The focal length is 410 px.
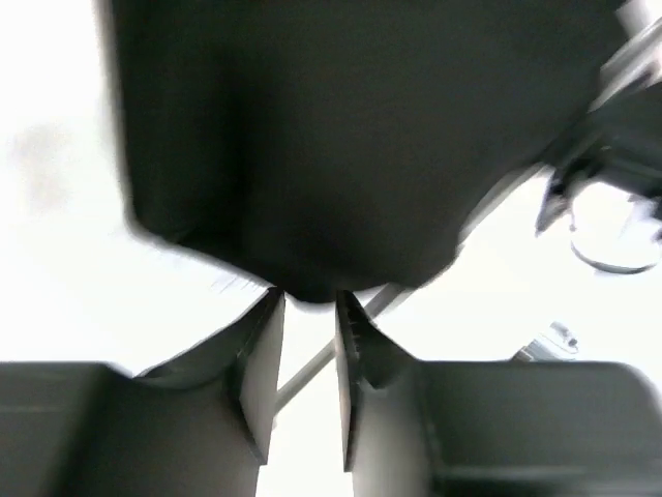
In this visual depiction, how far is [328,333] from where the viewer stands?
23.7 centimetres

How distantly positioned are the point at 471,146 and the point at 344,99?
4.32 inches

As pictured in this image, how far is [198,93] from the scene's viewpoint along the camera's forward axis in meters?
0.115

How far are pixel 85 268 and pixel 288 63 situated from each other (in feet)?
0.291

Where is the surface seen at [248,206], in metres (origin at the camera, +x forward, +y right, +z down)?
(0.149, -0.027, -0.017)

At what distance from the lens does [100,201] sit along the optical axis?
0.368ft

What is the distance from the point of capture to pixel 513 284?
44.9 cm

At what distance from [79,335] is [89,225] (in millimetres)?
40

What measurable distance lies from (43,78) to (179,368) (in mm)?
72

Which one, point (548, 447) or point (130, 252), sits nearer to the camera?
point (548, 447)

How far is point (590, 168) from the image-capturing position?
381mm

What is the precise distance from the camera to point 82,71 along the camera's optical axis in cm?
9.4

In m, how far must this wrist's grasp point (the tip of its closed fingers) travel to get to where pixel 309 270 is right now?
0.041

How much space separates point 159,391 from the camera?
0.139 ft

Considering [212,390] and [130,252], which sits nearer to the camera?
[212,390]

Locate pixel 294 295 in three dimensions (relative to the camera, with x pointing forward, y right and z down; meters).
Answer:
(0.192, -0.014, 0.020)

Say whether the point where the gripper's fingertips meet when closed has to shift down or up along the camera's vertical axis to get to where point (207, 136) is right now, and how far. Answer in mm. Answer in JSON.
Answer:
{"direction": "up", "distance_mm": 52}

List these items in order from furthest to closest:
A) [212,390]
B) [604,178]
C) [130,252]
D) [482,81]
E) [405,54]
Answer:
[604,178]
[482,81]
[405,54]
[130,252]
[212,390]

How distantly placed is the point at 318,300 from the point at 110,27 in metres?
0.144

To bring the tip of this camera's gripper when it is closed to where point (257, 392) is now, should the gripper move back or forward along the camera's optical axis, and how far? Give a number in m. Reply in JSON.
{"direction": "back", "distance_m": 0.051}

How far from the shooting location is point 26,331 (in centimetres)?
11.7

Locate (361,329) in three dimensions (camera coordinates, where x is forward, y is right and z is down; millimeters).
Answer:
(102, 10, 19)

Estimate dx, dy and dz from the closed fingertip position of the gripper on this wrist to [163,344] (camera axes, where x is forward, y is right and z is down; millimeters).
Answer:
(6, -56, 18)

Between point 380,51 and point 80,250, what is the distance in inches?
4.89

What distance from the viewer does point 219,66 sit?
0.379 ft

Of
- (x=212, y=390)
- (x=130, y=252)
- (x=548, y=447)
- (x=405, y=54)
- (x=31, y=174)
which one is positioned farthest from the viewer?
(x=405, y=54)
